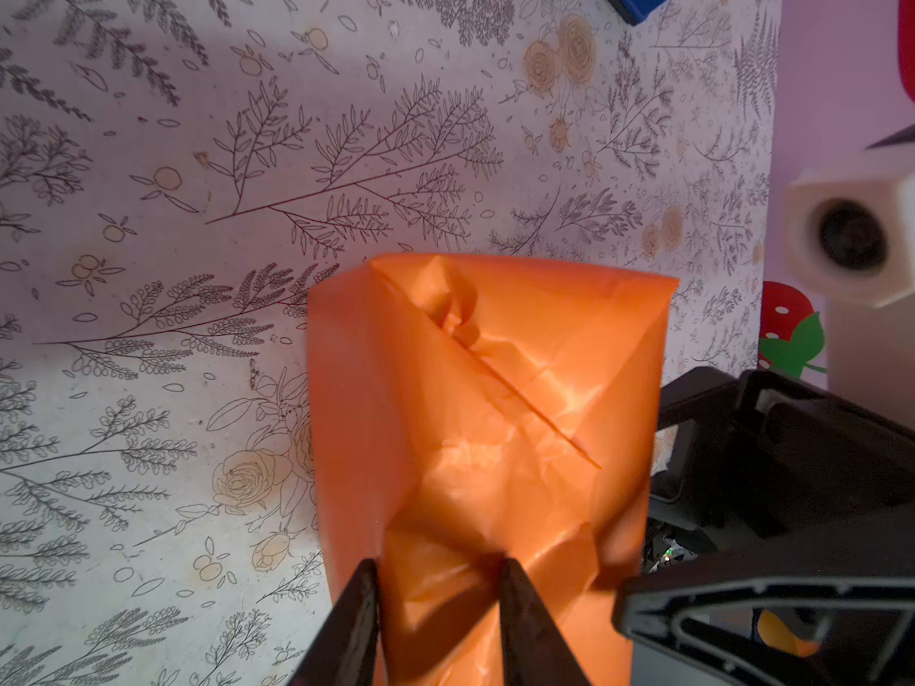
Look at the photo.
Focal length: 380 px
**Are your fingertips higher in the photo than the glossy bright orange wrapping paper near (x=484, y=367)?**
no

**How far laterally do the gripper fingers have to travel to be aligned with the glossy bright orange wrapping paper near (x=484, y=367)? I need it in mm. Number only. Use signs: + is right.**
9

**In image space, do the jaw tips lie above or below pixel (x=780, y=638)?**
above

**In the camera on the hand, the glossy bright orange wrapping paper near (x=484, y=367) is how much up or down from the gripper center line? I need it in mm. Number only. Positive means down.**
-50

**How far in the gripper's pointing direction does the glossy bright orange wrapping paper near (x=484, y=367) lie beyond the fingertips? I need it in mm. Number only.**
8

